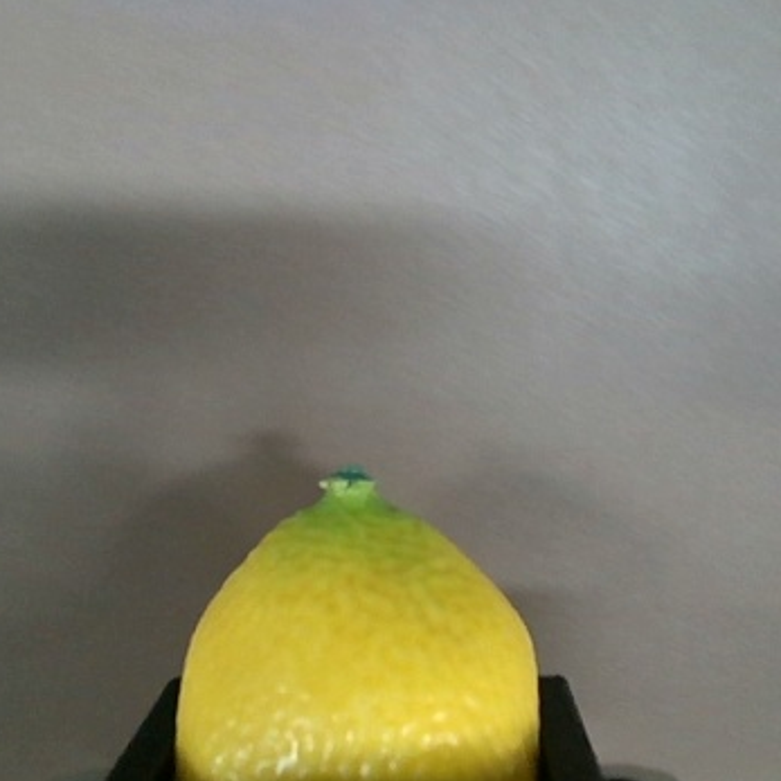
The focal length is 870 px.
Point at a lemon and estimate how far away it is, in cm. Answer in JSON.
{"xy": [358, 705], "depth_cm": 11.1}
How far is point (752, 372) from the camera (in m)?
0.180
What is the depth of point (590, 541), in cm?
18.5
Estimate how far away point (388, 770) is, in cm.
10.9
